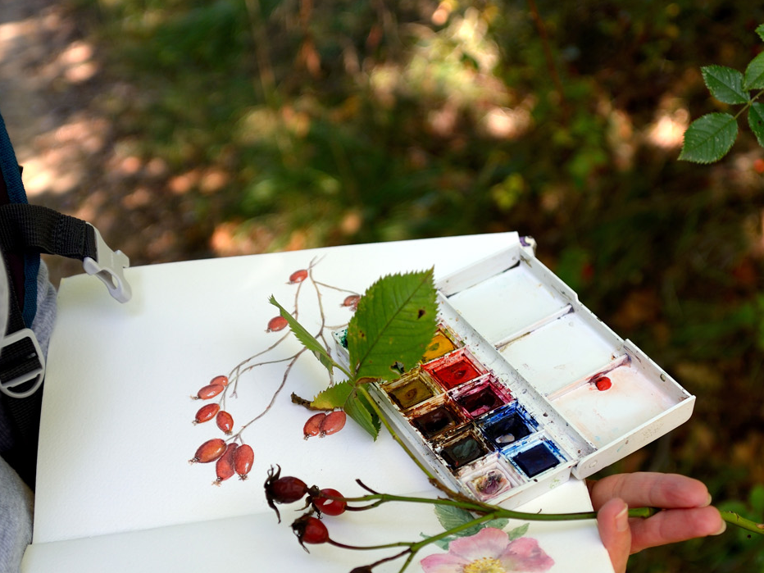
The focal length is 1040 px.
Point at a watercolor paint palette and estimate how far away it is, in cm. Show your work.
Location: (524, 387)
Opposite edges: (342, 349), (691, 406)
Span in the image = √((691 - 342)² + (406 - 349)²) = 354 px
Real span ≈ 11.0 cm
Distance = focal length · real span / span in the image = 1040 · 11.0 / 354 = 32.3 cm
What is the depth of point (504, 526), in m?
0.305
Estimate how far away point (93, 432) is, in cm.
34.0
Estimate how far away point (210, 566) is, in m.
0.303
